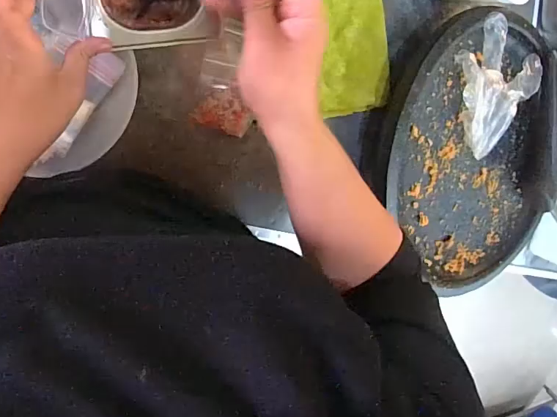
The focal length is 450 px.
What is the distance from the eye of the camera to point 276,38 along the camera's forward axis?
0.287 meters

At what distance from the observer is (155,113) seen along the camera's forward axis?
44.5 cm

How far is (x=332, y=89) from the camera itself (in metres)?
0.494

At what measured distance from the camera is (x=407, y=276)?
38.3 cm

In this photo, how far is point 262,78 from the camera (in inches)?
11.48

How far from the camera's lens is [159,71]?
431mm

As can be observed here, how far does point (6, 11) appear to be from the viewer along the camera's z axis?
21.4 cm
